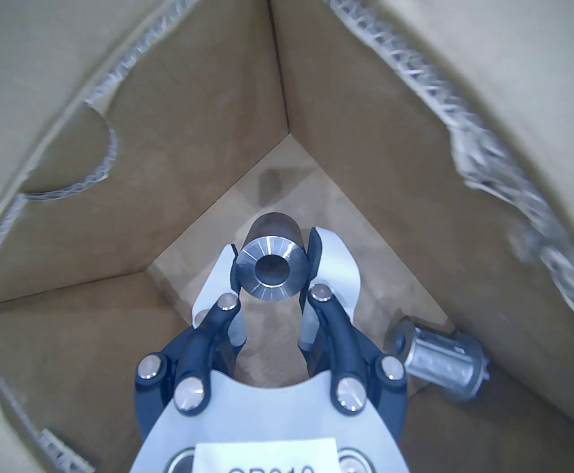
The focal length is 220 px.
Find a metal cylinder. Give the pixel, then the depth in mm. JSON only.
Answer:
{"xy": [272, 268], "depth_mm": 106}

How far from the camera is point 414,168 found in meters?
0.10

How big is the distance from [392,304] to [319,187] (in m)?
0.14

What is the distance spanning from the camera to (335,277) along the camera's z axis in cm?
9.8

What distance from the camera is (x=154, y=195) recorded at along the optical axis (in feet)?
0.51

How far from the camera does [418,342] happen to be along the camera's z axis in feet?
0.57

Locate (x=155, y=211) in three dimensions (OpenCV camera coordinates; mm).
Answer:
(-100, -21, 171)

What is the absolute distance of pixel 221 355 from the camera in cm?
7.9

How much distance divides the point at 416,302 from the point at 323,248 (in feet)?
0.53

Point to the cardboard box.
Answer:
[178,179]

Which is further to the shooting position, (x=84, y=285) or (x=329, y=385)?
(x=84, y=285)

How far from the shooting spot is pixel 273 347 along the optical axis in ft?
0.74

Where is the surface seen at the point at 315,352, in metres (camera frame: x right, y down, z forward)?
(0.013, 0.046, 0.086)

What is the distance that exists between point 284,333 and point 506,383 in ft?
0.63

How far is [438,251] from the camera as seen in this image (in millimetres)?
140

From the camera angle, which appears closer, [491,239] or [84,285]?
[491,239]

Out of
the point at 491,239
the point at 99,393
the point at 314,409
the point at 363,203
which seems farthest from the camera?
the point at 363,203

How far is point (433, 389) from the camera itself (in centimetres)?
19.9
